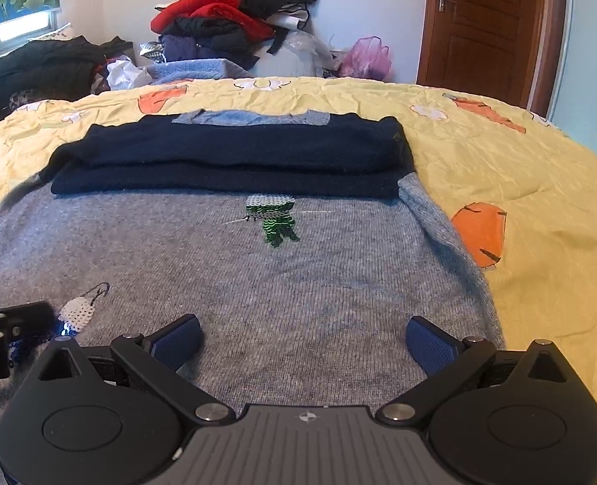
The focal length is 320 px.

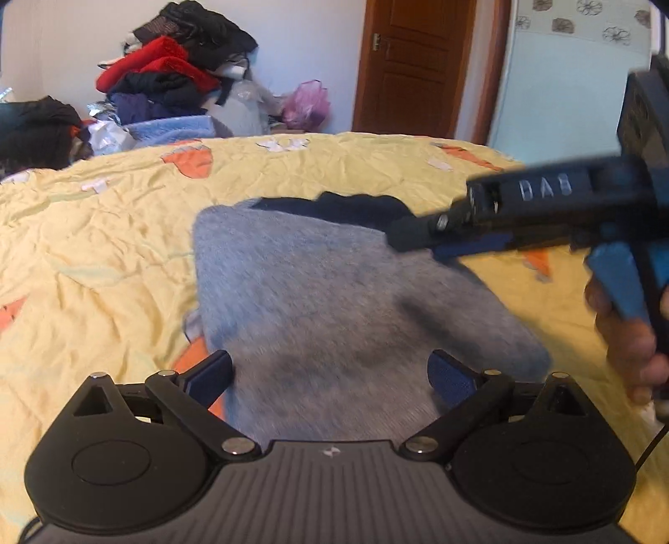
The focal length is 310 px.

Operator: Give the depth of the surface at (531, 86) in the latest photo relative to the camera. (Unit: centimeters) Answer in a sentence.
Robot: The depth of the surface at (531, 86) in the latest photo is 91.3 cm.
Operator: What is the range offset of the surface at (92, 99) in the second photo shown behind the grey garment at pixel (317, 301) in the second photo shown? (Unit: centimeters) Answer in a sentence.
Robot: The surface at (92, 99) in the second photo shown is farther from the camera than the grey garment at pixel (317, 301) in the second photo shown by 136.4 cm.
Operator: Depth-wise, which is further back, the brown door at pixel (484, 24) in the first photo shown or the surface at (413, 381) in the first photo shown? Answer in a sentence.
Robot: When the brown door at pixel (484, 24) in the first photo shown and the surface at (413, 381) in the first photo shown are compared by camera distance, the farther is the brown door at pixel (484, 24) in the first photo shown.
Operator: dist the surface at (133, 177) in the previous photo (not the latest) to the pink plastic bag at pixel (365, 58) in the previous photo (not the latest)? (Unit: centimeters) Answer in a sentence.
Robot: As the crow flies, the surface at (133, 177) in the previous photo (not the latest) to the pink plastic bag at pixel (365, 58) in the previous photo (not the latest) is 186.7 cm.
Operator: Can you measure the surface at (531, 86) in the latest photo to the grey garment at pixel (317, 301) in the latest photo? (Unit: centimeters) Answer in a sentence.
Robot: Taking depth into account, the surface at (531, 86) in the latest photo and the grey garment at pixel (317, 301) in the latest photo are 136.4 cm apart.
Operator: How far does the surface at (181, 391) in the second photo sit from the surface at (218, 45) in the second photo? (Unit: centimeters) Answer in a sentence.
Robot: A string stretched from the surface at (218, 45) in the second photo to the surface at (181, 391) in the second photo would measure 202.8 cm.
